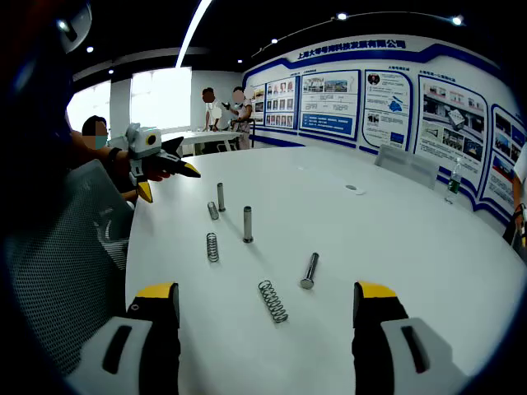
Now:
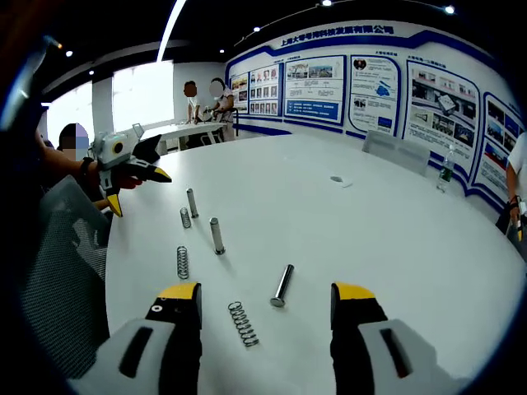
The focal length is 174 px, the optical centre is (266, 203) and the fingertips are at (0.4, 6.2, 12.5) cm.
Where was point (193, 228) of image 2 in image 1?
[220, 219]
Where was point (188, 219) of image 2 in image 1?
[216, 211]
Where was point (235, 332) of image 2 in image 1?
[265, 308]
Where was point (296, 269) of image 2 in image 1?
[321, 258]
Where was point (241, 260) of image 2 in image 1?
[269, 248]
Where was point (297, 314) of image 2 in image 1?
[323, 296]
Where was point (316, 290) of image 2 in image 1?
[339, 277]
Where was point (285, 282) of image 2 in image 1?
[312, 267]
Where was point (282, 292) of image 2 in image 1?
[311, 275]
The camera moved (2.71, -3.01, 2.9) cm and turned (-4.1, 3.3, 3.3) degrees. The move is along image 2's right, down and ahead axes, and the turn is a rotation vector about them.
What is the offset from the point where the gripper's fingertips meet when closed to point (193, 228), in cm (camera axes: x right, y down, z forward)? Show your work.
In image 1: (220, 219)
Lens distortion: too large to triangulate
Depth ≈ 28.5 cm
Right of the camera ≈ -13.0 cm
Down from the camera ≈ 4.5 cm
From the fingertips = (right, down, depth) − fingertips = (-13.0, 4.5, 28.5) − (0.4, 6.2, 12.5) = (-13.4, -1.7, 16.0) cm
Between the fingers? no
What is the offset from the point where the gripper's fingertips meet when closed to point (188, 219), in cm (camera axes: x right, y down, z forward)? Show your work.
In image 1: (216, 211)
Lens distortion: too large to triangulate
Depth ≈ 29.5 cm
Right of the camera ≈ -14.3 cm
Down from the camera ≈ 3.0 cm
From the fingertips = (right, down, depth) − fingertips = (-14.3, 3.0, 29.5) − (0.4, 6.2, 12.5) = (-14.7, -3.2, 17.0) cm
Between the fingers? no
